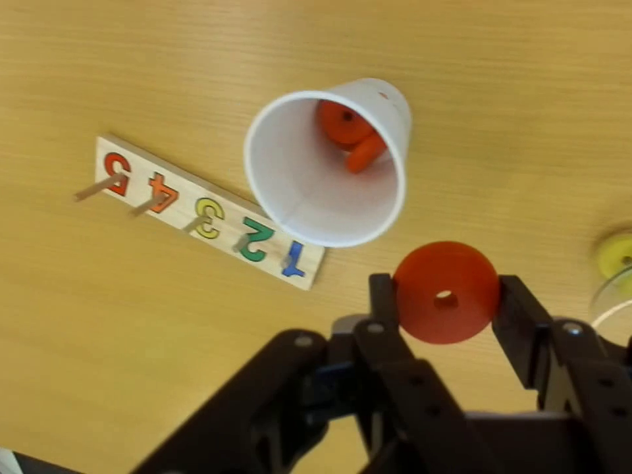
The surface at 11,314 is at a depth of 63 cm.
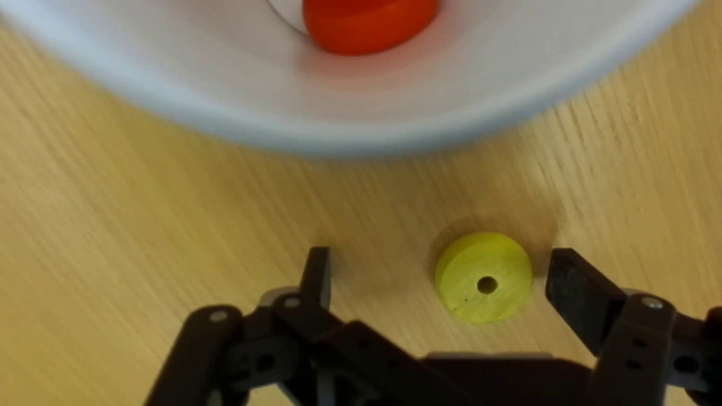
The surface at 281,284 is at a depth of 17 cm.
